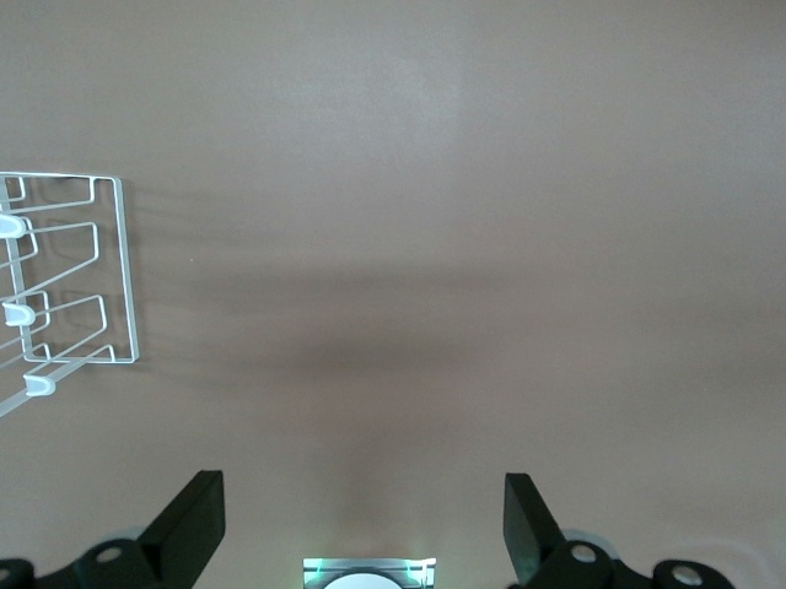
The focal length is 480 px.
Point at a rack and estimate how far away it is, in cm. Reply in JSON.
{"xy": [64, 233], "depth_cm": 55.9}
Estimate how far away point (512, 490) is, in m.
0.142
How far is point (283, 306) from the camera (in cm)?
59.1
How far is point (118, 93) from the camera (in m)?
0.520
